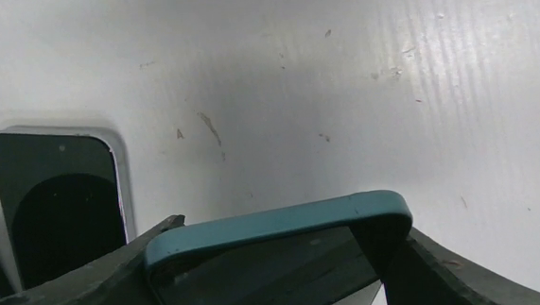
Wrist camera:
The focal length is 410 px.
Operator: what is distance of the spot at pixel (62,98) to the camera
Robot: about 8.5 inches
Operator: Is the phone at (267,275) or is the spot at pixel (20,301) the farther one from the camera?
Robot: the phone at (267,275)
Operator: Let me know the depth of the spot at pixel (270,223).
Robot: about 4.1 inches
